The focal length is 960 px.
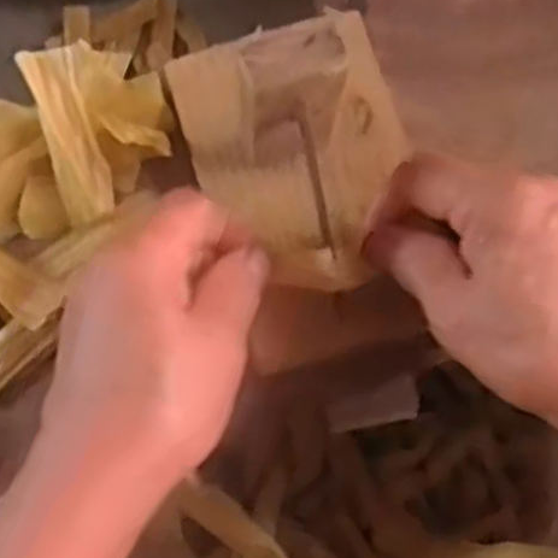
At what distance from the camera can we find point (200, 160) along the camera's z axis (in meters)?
0.409

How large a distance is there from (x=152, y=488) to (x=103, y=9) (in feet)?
1.818

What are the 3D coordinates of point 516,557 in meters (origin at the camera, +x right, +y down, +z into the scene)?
(0.110, 0.129, 0.436)

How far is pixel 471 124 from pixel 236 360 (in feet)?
0.539

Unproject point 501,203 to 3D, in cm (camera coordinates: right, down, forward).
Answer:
(7.5, -2.6, 31.8)

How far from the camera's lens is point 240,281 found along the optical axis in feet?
1.190

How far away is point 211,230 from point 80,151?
0.076m

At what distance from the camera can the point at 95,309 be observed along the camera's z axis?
12.98 inches

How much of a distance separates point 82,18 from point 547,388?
585 mm

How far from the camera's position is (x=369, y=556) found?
0.561m

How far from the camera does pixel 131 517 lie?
1.033ft

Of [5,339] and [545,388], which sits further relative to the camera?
[5,339]

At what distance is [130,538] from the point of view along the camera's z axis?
12.56 inches

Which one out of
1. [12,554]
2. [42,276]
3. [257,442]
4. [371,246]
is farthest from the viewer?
[257,442]

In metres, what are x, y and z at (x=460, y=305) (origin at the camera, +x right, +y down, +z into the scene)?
(0.063, 0.009, 0.327)

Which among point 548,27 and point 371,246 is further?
point 548,27

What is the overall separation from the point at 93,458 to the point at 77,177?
136mm

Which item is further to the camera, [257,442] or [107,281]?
[257,442]

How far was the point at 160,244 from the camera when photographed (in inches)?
13.21

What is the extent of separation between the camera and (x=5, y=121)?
42.1 centimetres

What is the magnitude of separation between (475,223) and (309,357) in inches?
3.95

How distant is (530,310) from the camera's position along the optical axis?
31.1 cm

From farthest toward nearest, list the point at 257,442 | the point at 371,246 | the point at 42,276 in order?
the point at 257,442
the point at 42,276
the point at 371,246
